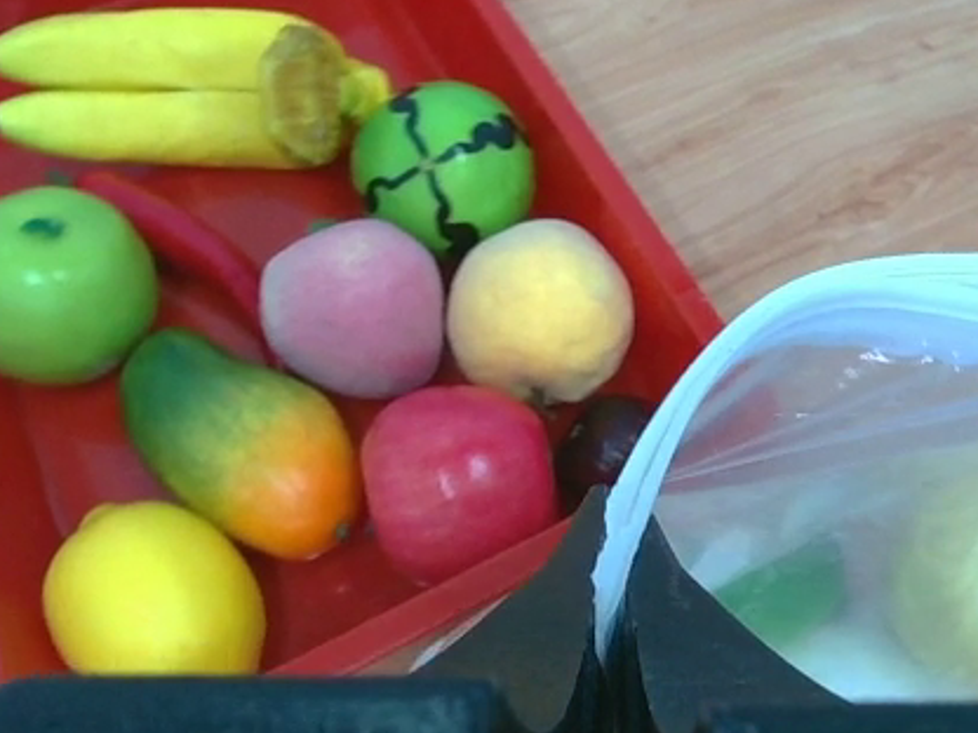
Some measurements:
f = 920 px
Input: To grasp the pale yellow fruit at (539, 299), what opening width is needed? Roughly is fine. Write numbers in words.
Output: Eight centimetres
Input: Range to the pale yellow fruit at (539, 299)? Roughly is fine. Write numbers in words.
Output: Thirty-six centimetres
